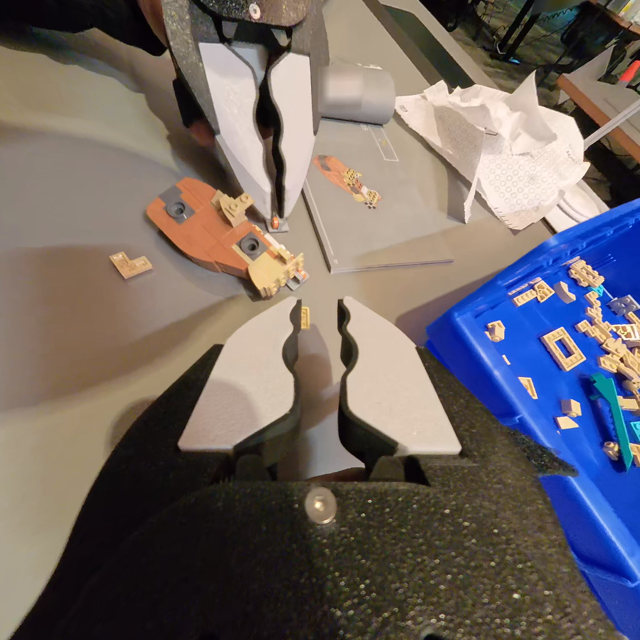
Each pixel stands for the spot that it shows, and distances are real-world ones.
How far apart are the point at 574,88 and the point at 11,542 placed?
192.0 cm

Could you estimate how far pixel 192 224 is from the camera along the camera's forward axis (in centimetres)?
16.4

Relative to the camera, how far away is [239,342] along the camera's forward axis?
95mm

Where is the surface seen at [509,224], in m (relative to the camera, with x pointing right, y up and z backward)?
(0.212, 0.107, -0.301)

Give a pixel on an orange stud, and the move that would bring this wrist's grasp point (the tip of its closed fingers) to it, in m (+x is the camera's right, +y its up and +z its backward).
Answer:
(276, 223), offset (-0.032, 0.062, -0.054)

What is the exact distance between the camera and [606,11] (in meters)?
2.379

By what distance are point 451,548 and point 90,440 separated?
5.94 inches

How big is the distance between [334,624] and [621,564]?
0.167 m

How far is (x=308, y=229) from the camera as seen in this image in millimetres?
217

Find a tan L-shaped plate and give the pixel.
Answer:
[131,265]

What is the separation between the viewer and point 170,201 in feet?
0.546

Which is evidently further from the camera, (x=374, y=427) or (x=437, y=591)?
(x=374, y=427)

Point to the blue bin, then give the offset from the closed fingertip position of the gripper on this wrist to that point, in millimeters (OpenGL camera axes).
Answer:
[485,374], offset (89, -39, -1)

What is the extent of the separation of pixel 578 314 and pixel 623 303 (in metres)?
0.058

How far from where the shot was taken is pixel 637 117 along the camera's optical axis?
122.1 centimetres

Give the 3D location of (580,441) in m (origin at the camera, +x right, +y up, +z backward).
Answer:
(0.194, -0.090, -0.200)

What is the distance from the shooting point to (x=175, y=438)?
64 millimetres

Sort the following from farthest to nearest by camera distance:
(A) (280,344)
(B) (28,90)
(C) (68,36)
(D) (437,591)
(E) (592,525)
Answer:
(C) (68,36) → (B) (28,90) → (E) (592,525) → (A) (280,344) → (D) (437,591)

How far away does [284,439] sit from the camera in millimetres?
72

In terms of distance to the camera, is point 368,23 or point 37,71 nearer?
point 37,71
